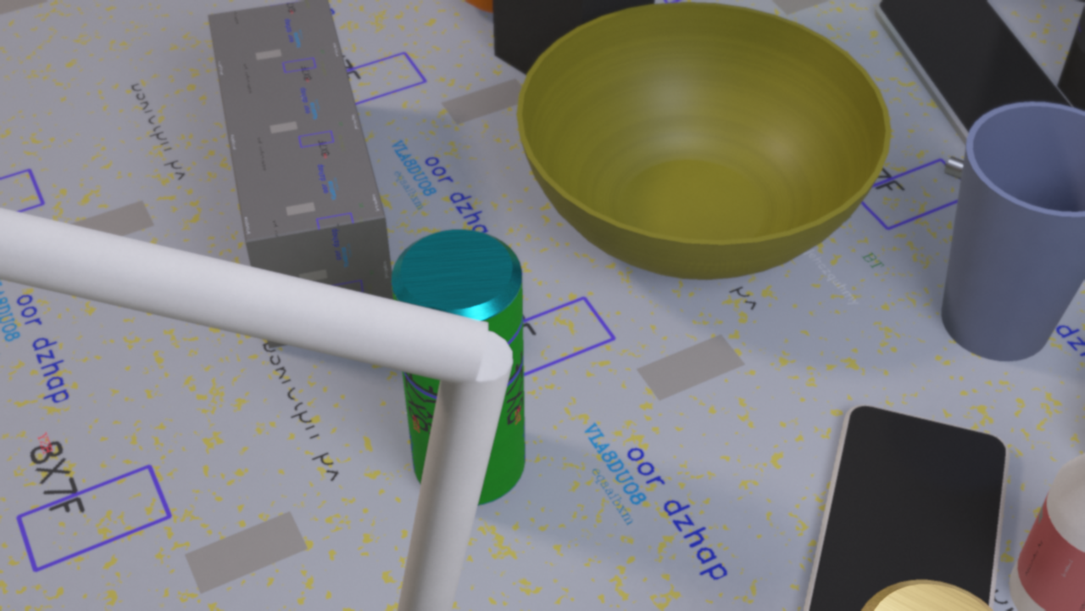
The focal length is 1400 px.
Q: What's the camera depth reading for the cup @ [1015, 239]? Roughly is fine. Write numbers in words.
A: sixty-four centimetres
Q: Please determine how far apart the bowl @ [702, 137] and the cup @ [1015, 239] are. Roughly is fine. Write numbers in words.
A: twenty-two centimetres
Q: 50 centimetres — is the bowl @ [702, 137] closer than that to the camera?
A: no
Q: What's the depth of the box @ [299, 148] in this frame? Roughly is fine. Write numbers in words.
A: seventy centimetres
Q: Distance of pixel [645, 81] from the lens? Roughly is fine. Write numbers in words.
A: eighty centimetres
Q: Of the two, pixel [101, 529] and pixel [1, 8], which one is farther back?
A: pixel [1, 8]
